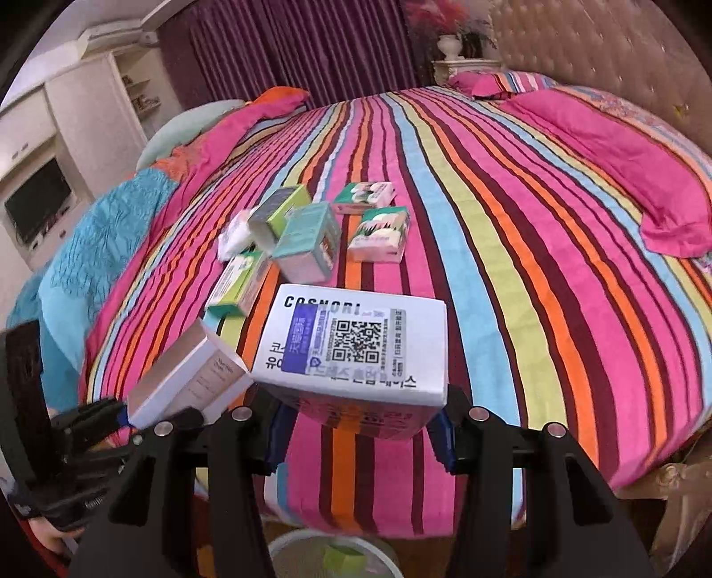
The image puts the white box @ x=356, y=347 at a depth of 64mm.
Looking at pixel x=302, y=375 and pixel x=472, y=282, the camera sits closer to pixel x=302, y=375.
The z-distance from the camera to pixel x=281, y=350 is 65mm.
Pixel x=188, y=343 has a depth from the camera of 134mm.
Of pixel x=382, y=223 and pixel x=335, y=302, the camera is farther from pixel x=382, y=223.
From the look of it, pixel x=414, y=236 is 285mm from the camera.
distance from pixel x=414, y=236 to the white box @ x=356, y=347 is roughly 240mm
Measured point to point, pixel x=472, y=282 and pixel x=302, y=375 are 201mm apart.
